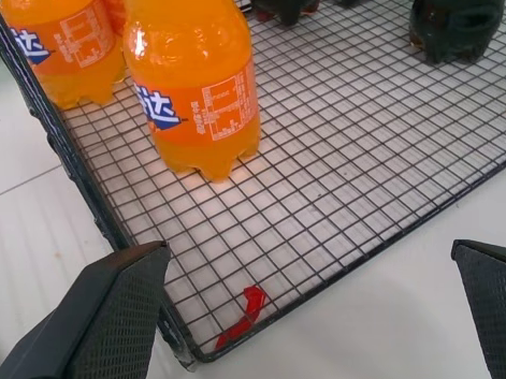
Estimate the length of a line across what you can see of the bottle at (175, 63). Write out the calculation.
Actual size: about 5.8 cm
Opposite edges: (131, 72), (251, 48)
Apparent size = sqrt((251 - 131)^2 + (72 - 48)^2) = 122 px
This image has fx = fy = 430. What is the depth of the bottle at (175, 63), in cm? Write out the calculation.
Depth = focal length * actual size / apparent size = 430 * 5.8 / 122 = 20.4 cm
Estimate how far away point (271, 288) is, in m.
0.200
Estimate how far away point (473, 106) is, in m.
0.271
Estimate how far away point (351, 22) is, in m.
0.352
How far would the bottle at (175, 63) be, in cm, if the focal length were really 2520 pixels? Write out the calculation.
Depth = focal length * actual size / apparent size = 2520 * 5.8 / 122 = 119.8 cm
